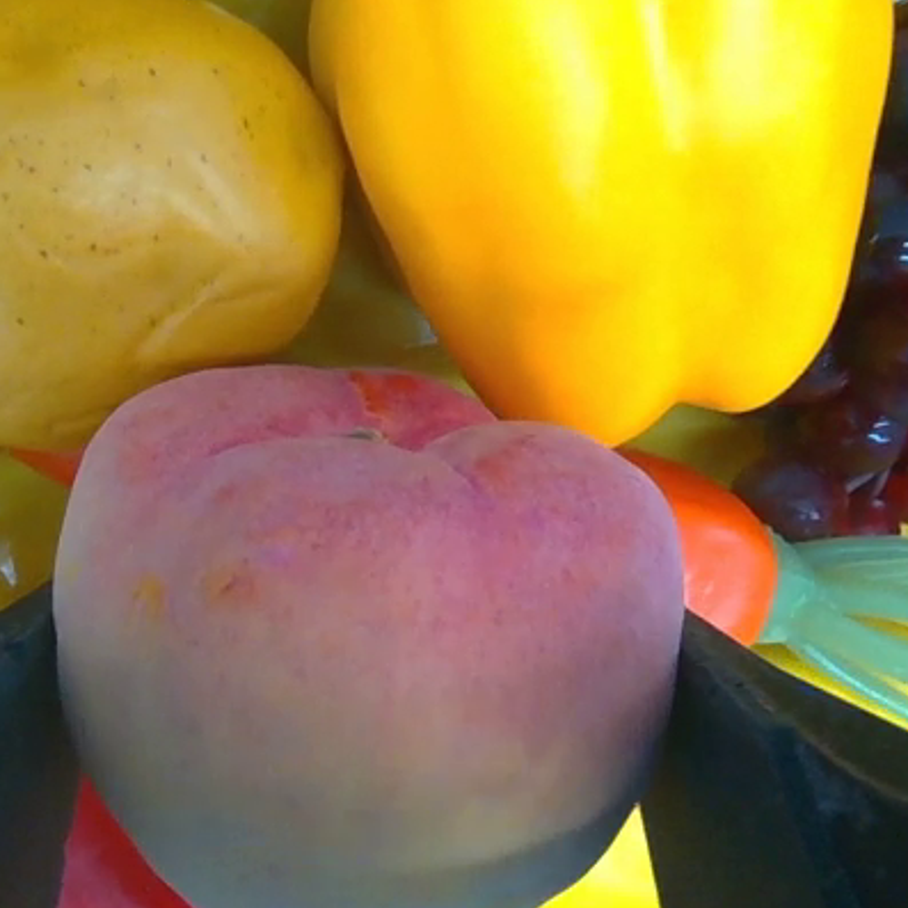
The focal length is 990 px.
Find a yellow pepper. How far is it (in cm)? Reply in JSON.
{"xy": [604, 92], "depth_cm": 11.2}
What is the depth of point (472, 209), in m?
0.12
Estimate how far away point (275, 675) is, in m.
0.09
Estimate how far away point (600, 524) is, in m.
0.11
